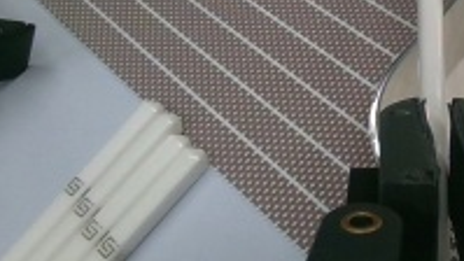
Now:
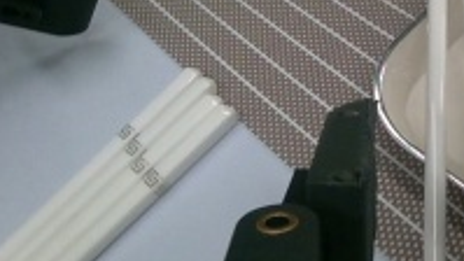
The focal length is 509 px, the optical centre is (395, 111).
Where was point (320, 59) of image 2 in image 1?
[304, 82]
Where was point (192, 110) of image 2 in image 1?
[153, 155]
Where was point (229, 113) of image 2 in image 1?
[198, 156]
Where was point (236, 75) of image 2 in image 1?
[205, 106]
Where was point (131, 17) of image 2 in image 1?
[78, 36]
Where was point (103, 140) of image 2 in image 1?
[46, 199]
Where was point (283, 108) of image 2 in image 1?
[262, 146]
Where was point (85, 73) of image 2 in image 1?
[26, 109]
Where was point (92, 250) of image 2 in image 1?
out of view
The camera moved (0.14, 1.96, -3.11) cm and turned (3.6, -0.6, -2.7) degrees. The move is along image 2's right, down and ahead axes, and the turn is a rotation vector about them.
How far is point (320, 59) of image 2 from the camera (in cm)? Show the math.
Same point in image 1: (304, 82)
Lens distortion: small
With the camera's turn undone = (304, 82) rotated by (-3.6, 0.6, 2.7) degrees = (310, 110)
Shift in y = 110 − 59 = 51 px
Pixels from centre = 110 − 111 = -1 px
Depth = (focal length × move down − pixels from centre × move ahead) / shift = (509 × 1.96 − (-1) × (-3.11)) / 51 = (997.64 − 3.11) / 51 = 994.53 / 51 = 19.5 cm
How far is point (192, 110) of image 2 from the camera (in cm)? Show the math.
Same point in image 1: (153, 155)
Lens distortion: small
With the camera's turn undone = (153, 155) rotated by (-3.6, 0.6, 2.7) degrees = (155, 176)
Shift in y = 176 − 110 = 66 px
Pixels from centre = 176 − 111 = 65 px
Depth = (focal length × move down − pixels from centre × move ahead) / shift = (509 × 1.96 − 65 × (-3.11)) / 66 = (997.64 − (-202.15)) / 66 = 1199.79 / 66 = 18.2 cm
